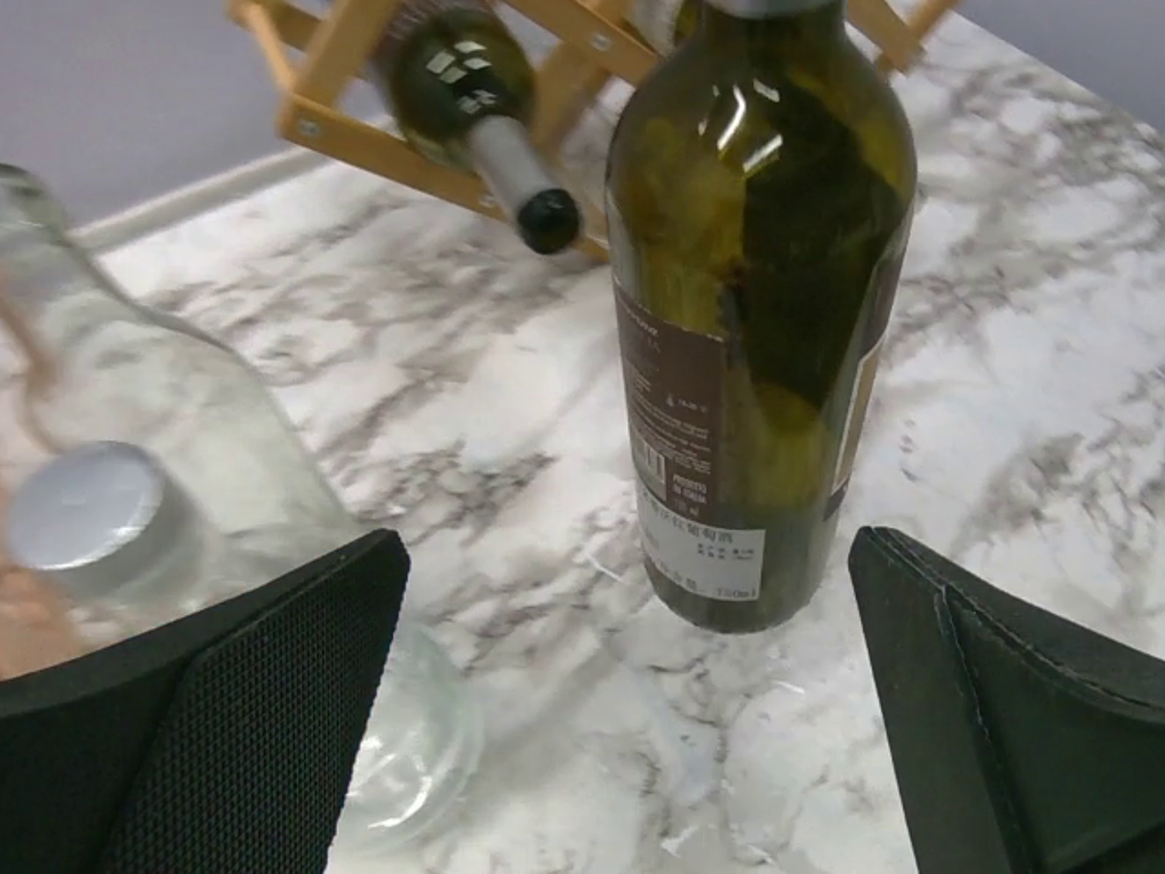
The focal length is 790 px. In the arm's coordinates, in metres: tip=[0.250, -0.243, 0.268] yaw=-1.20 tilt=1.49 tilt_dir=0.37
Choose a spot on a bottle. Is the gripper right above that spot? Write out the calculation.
Bottle: pixel (763, 153)
Where the gripper would land: (641, 813)
Offset right in the picture: about 0.028 m
Offset up in the picture: about 0.071 m
Picture right, in the arm's axes = (cos(yaw), sin(yaw)) = (cos(-1.20), sin(-1.20)) = (0.362, -0.932)
Picture up, in the arm's axes = (-sin(yaw), cos(yaw)) = (0.932, 0.362)
Move = offset right * picture right + offset up * picture up = 0.028 * (0.362, -0.932) + 0.071 * (0.932, 0.362) = (0.076, 0.000) m
New position = tip + move = (0.250, -0.243) + (0.076, 0.000) = (0.326, -0.243) m
Length of the move = sqrt(0.076^2 + 0.000^2) = 0.076 m
Lined up (within 0.02 m)? 0.076 >= 0.02, so no
